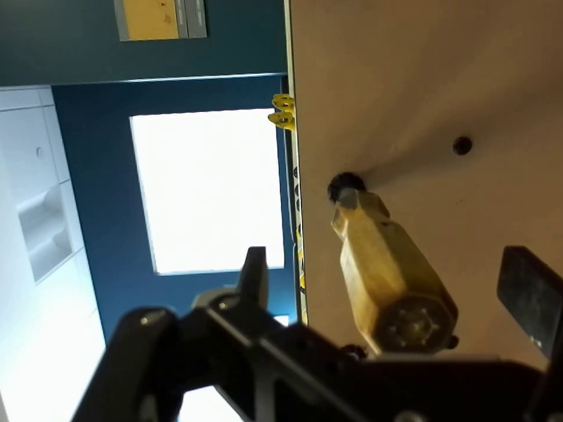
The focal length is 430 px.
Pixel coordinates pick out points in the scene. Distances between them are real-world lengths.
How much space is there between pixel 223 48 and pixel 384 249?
70.12 inches

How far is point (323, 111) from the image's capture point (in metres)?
0.299

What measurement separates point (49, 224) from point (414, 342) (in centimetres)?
366.7

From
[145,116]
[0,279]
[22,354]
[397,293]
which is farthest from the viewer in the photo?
[145,116]

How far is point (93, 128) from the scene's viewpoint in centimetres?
347.7

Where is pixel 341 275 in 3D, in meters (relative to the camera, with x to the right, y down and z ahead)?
(0.048, 0.051, 0.339)

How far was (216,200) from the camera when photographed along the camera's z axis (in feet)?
11.991

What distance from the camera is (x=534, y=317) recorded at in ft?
0.437

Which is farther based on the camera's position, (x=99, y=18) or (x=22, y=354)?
(x=22, y=354)

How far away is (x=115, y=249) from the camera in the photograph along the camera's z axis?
389.3 cm

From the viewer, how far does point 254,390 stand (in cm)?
10.1

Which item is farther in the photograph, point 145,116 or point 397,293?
point 145,116

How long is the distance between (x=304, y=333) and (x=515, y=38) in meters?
0.278

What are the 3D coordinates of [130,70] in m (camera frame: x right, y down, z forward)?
(-0.633, -0.594, 1.846)

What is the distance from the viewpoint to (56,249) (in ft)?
11.376

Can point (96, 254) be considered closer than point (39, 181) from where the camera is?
No

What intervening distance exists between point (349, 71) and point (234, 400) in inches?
9.31

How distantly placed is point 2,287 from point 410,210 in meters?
3.117

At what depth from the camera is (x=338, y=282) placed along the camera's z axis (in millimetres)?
340

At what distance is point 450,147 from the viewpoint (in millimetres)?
304

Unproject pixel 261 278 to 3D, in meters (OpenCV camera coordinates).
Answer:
(-0.006, 0.020, 0.130)

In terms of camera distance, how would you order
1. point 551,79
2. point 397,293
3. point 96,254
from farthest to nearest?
point 96,254 > point 551,79 > point 397,293

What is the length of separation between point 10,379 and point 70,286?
93.3 centimetres
